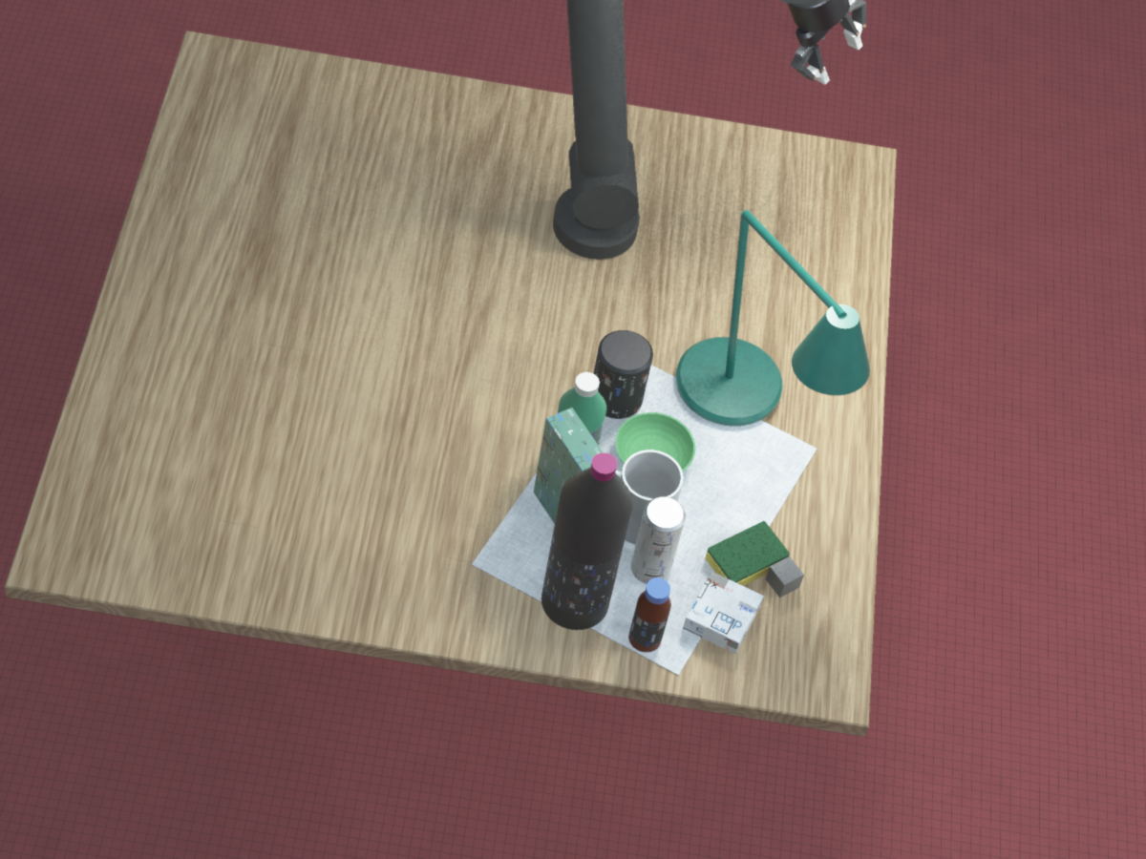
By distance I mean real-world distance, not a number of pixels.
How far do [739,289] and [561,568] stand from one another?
1.584ft

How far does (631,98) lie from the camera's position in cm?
421.1

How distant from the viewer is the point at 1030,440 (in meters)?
3.835

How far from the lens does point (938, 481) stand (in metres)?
3.762

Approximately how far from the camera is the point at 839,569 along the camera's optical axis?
289.1 centimetres

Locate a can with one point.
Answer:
(623, 371)

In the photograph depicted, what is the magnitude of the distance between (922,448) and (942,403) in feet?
0.360

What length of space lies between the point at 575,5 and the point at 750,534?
28.35 inches

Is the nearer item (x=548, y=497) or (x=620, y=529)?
(x=620, y=529)

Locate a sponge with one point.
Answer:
(747,554)

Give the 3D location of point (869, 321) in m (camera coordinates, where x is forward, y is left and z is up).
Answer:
(3.144, -0.425, 0.155)

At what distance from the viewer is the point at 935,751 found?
11.334 ft

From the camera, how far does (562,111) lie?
3.318 meters

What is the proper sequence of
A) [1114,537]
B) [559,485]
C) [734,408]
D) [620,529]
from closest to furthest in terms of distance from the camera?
1. [620,529]
2. [559,485]
3. [734,408]
4. [1114,537]

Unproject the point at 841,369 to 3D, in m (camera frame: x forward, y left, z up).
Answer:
(2.678, -0.328, 0.073)

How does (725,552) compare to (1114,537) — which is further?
(1114,537)

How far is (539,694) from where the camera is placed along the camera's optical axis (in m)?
3.437

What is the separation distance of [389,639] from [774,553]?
1.686 feet

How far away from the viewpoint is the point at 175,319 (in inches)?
118.51
